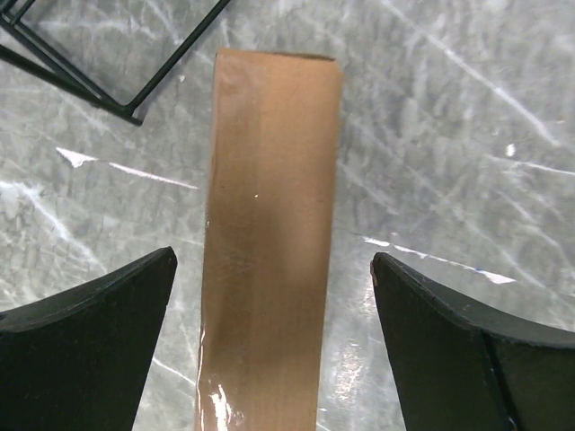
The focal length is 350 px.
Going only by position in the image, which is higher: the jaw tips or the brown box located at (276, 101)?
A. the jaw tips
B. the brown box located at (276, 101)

B

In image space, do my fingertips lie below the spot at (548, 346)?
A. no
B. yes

A

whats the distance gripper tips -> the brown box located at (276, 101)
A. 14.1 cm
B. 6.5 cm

B

